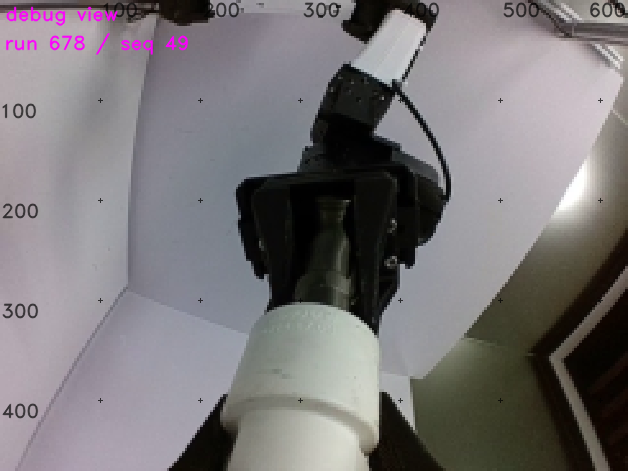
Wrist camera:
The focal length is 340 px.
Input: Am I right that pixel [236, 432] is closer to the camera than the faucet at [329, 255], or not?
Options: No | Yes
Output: Yes
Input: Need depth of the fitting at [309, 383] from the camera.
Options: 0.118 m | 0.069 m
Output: 0.069 m
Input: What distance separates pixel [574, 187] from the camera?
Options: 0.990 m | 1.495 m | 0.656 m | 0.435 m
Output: 0.990 m
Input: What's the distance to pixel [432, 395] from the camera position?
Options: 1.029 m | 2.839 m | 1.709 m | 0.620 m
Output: 1.029 m
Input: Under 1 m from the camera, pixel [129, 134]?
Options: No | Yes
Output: Yes
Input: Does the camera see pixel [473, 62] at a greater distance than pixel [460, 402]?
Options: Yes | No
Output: No
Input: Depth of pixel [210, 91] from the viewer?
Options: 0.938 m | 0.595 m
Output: 0.595 m
